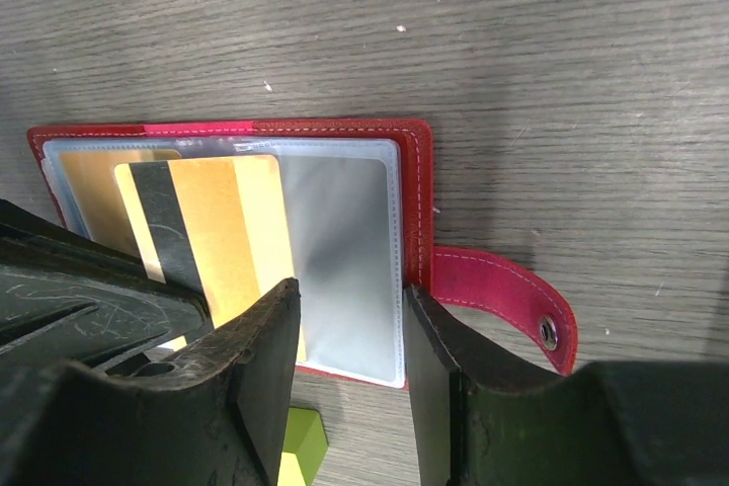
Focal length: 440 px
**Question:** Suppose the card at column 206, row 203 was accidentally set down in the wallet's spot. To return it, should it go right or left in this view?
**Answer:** Left

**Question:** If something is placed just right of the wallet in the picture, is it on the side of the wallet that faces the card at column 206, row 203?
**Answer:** No

